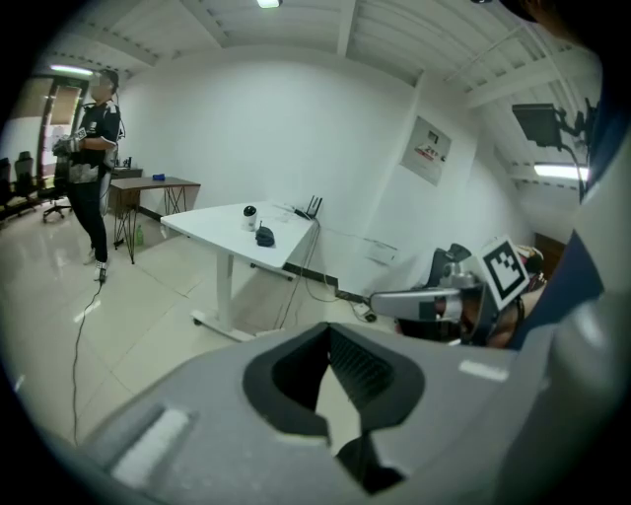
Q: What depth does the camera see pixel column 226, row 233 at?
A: Along the camera's viewing axis, pixel column 226, row 233 is 21.5 in out.
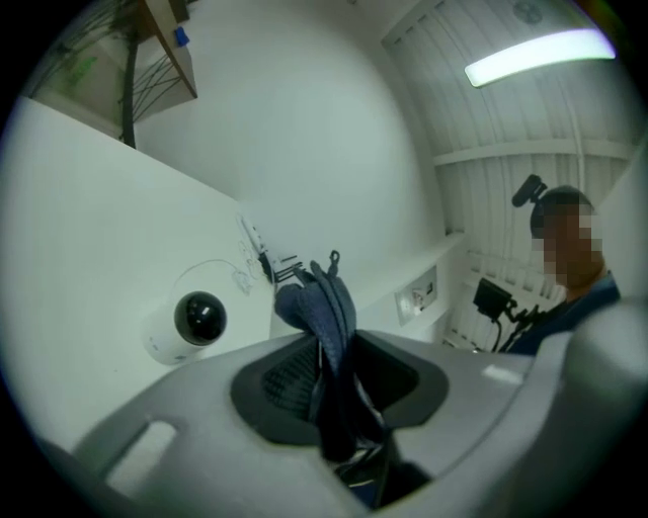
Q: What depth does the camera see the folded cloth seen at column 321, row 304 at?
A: Along the camera's viewing axis, the folded cloth seen at column 321, row 304 is 3.8 in out.
